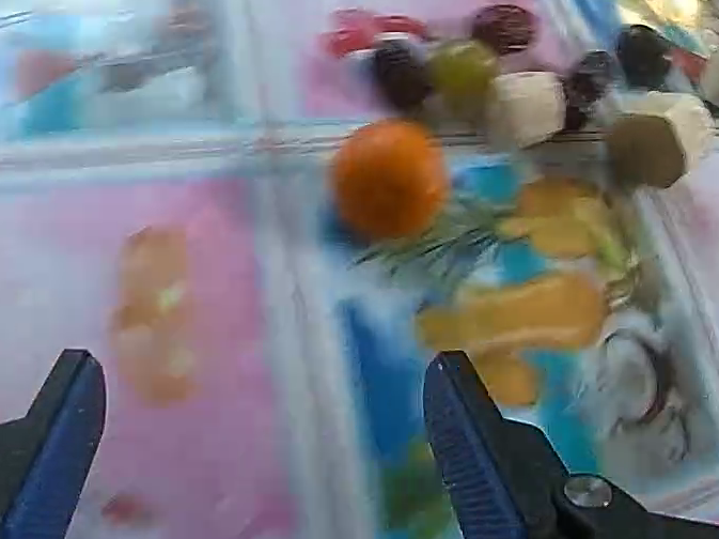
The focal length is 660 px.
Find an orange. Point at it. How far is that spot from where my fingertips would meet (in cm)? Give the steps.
Where the fingertips would meet: at (263, 362), depth ≈ 13.1 cm
Orange: at (387, 169), depth ≈ 17.6 cm
Ahead = object depth - fingertip depth = 17.6 - 13.1 = 4.5 cm
Right of the fingertips ≈ 3.3 cm
Down from the fingertips ≈ -4.0 cm
Total distance = √(ahead² + right² + down²) = √(4.5² + 3.3² + (-4.0)²) = 6.9 cm
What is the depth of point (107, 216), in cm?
19.2
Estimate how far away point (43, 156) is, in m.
0.201
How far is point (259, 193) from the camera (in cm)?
20.1
